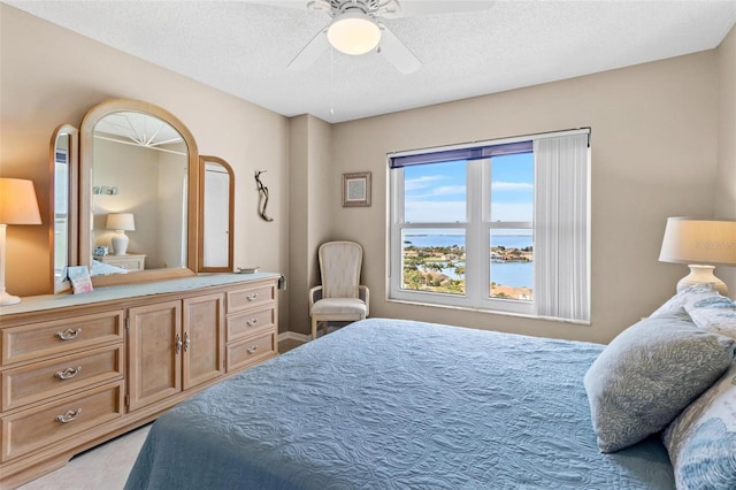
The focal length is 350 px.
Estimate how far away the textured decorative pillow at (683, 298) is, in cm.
145.5
